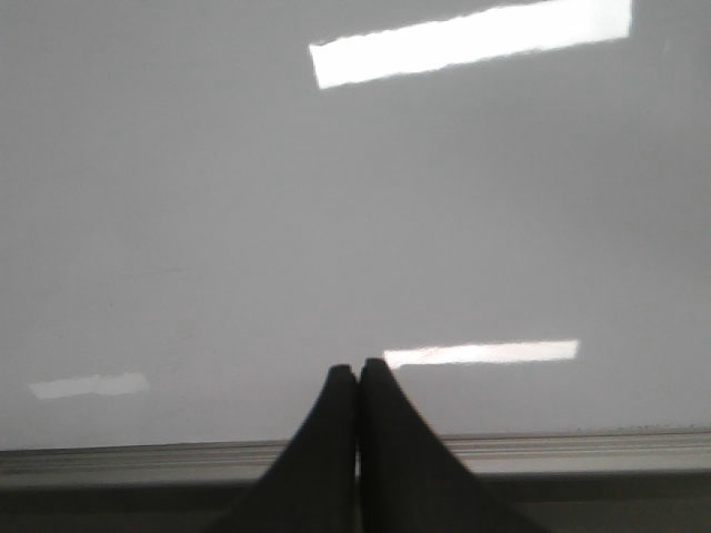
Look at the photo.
1. What distance is point (38,318) from the camera at? Report lengths in centimeters.
29.8cm.
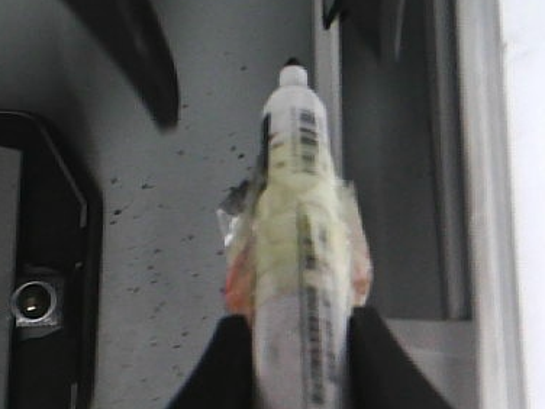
2. What distance is point (234,335) from the camera at? Report lengths in centimeters.
10.5cm.
